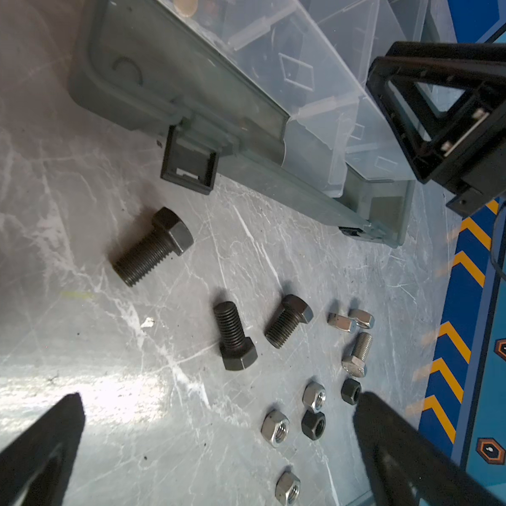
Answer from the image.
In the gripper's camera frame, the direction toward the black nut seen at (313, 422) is down.
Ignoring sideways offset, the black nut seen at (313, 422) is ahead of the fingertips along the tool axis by 118 millimetres.
